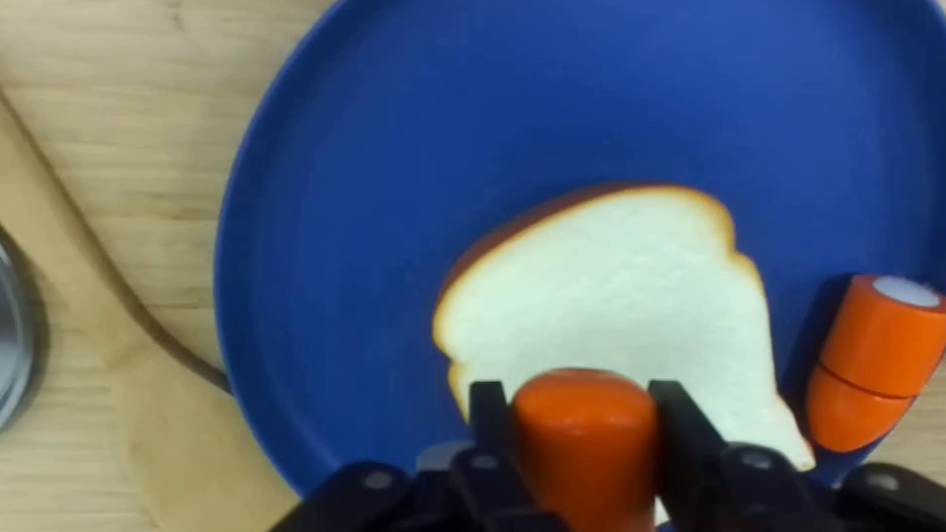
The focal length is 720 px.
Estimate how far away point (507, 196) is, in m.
0.236
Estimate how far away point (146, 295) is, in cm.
24.1
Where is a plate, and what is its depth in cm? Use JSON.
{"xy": [472, 97], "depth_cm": 22.0}
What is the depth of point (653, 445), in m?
0.153
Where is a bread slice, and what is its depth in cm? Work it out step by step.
Location: (612, 284)
Edges: (448, 277), (769, 333)
Apparent size = sqrt((769 - 448)^2 + (333 - 277)^2) = 326 px
Real size ≈ 10.8 cm
Distance = focal length * real size / apparent size = 720 * 10.8 / 326 = 23.9 cm
